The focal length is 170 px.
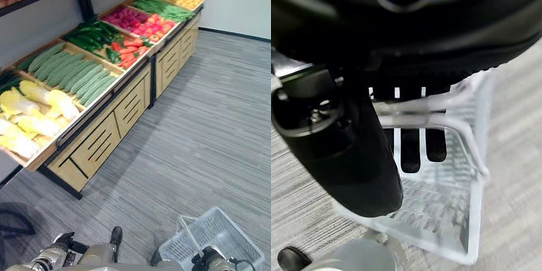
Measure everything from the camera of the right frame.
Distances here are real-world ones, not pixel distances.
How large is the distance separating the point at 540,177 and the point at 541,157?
0.229ft

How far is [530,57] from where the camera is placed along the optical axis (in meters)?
0.716

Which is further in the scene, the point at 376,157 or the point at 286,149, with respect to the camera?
the point at 286,149

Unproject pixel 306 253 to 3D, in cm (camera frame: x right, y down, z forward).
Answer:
(-31.9, 37.4, 51.3)

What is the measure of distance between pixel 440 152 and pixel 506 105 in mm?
658

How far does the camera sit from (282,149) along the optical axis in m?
0.578

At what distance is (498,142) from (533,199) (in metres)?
0.217

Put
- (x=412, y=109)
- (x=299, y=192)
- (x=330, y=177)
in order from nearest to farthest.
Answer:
1. (x=330, y=177)
2. (x=412, y=109)
3. (x=299, y=192)

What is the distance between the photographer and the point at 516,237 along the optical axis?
565mm

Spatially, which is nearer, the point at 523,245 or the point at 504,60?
the point at 504,60

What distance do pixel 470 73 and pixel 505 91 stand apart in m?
0.712

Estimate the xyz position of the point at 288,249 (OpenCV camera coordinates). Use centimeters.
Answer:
(-37.0, 35.9, 50.3)

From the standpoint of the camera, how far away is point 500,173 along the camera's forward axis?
1.984 ft

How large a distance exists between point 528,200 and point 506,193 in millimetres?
76

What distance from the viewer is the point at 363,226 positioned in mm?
543

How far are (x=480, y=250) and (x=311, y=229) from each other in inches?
21.56

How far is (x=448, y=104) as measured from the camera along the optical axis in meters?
0.111

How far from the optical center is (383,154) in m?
0.070

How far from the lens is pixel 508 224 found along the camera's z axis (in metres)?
0.571

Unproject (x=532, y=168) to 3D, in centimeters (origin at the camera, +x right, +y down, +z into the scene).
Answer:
(43.4, 11.3, 61.6)

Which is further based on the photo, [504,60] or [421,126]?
[421,126]

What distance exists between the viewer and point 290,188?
1.809ft

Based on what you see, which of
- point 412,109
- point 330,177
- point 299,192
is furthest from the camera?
point 299,192
